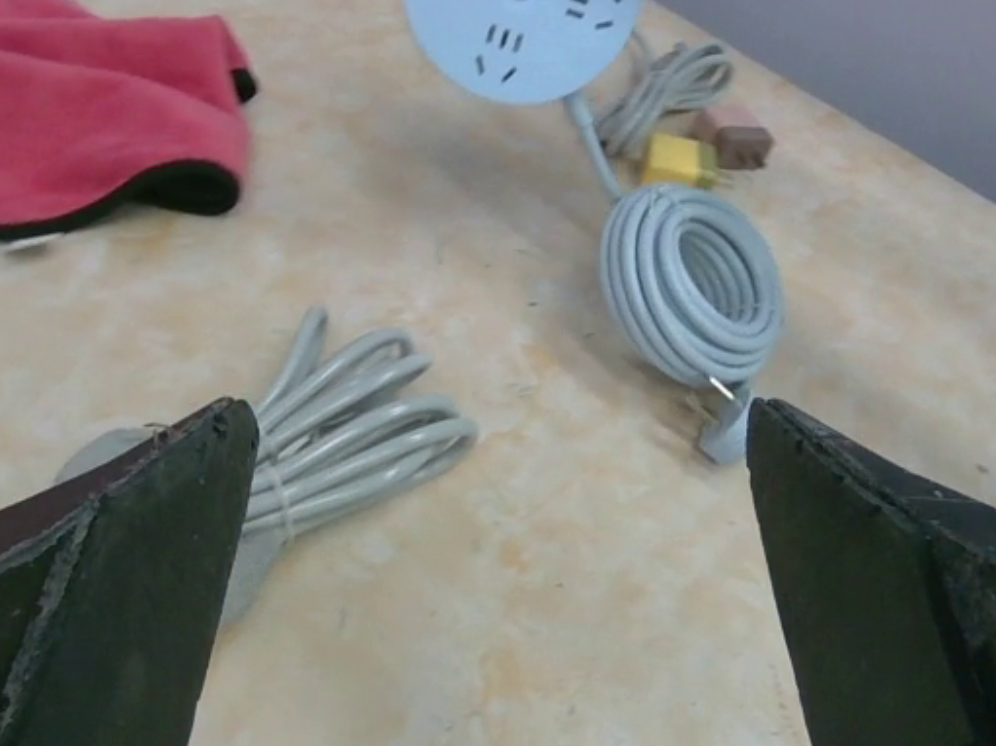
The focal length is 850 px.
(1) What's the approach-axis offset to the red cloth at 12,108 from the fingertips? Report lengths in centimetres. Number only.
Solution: 27.5
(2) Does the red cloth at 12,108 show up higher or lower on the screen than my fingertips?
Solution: higher
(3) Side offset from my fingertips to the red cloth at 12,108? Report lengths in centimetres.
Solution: left by 25.0
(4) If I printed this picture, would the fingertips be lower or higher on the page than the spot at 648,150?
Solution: lower
